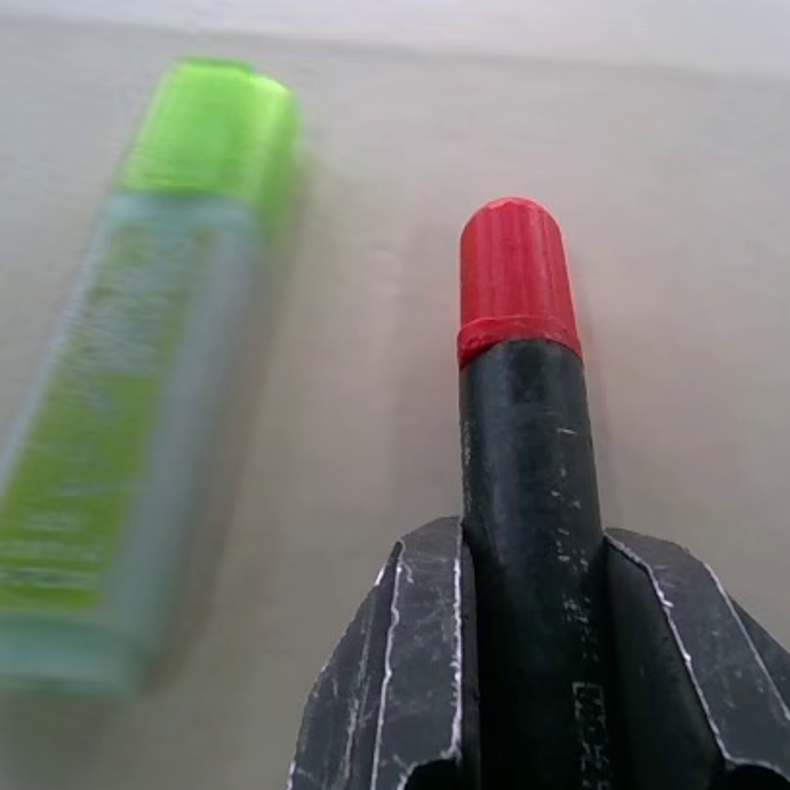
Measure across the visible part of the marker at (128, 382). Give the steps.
Physical span ≈ 2.3 cm
Edges: (53, 351), (217, 419)
Apparent span = sqrt((217 - 53)^2 + (419 - 351)^2) = 178 px
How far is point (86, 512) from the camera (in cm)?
9.0
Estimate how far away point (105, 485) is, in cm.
9.2
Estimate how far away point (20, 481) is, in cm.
9.1
